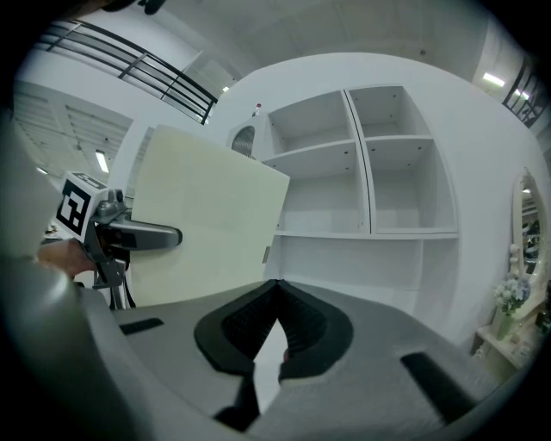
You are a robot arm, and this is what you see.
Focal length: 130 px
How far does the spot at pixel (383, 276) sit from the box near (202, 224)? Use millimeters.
681mm
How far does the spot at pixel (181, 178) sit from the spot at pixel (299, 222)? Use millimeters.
590mm
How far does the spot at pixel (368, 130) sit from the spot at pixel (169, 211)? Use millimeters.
879mm
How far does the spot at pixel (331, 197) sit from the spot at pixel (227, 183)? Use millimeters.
550mm
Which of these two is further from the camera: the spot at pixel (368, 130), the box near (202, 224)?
The spot at pixel (368, 130)
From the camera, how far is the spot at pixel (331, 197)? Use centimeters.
61.3cm
